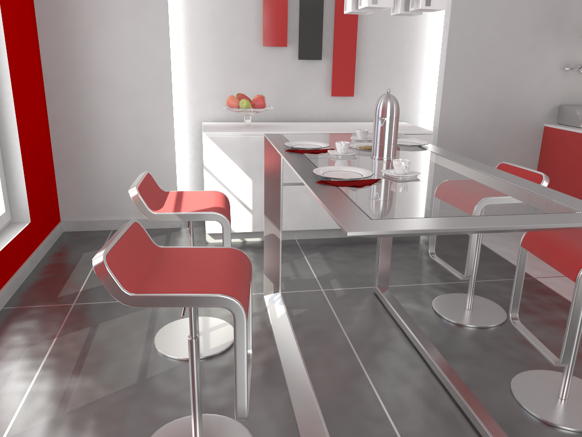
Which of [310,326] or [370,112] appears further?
[370,112]

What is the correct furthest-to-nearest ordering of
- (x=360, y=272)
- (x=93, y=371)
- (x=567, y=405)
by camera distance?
1. (x=360, y=272)
2. (x=93, y=371)
3. (x=567, y=405)

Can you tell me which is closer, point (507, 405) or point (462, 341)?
point (507, 405)

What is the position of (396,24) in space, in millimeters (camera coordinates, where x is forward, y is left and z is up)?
(4363, -913, 1675)

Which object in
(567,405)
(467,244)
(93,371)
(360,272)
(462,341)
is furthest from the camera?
(467,244)

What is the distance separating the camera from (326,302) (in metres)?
3.05

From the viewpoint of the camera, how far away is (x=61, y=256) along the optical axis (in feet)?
12.0

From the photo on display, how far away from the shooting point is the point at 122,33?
3.84 metres

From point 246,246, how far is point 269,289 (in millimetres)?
921

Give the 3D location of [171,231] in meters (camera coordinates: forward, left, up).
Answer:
(4.25, 1.00, -0.11)

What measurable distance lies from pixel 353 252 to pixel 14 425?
2506 millimetres

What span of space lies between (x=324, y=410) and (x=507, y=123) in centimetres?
350

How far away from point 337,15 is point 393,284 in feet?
7.59

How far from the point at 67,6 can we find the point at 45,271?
1.95 metres

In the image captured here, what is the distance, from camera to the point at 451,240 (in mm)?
4165

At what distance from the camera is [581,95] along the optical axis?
462cm

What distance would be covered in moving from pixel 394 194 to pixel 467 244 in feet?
9.03

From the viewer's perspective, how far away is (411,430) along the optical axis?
6.56 feet

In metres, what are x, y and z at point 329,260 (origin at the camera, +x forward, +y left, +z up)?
(3.70, -0.29, -0.31)

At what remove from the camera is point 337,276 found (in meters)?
3.42

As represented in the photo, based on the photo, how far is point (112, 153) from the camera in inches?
161

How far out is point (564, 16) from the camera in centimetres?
438

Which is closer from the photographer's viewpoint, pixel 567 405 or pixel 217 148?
pixel 567 405
